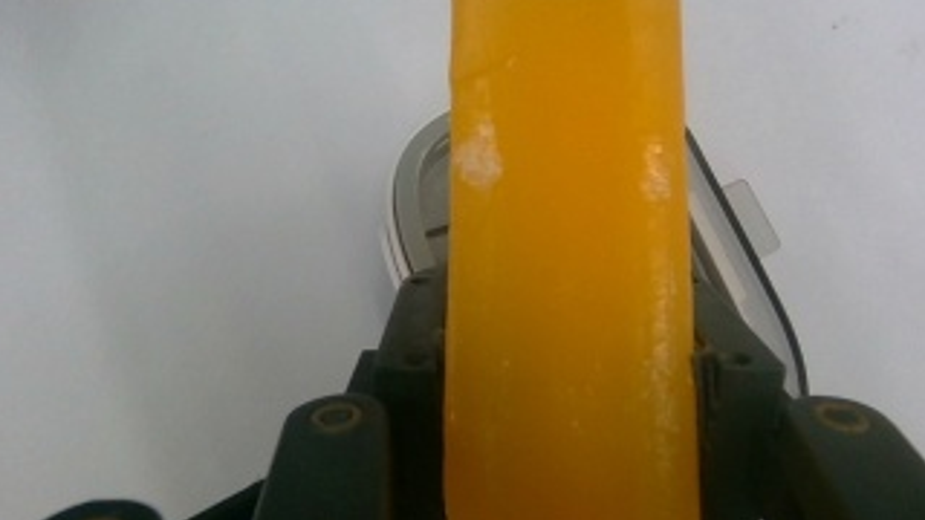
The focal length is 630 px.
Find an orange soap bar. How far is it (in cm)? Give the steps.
Position in the image: (570, 403)
Edges: (448, 285), (688, 281)
Size in pixels = sqrt((688 - 448)^2 + (285 - 281)^2) = 240 px
Real size: about 2.8 cm
Distance = focal length * real size / size in pixels = 630 * 2.8 / 240 = 7.3 cm
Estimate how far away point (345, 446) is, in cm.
6.7
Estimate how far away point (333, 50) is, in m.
0.227
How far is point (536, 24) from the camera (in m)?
0.077
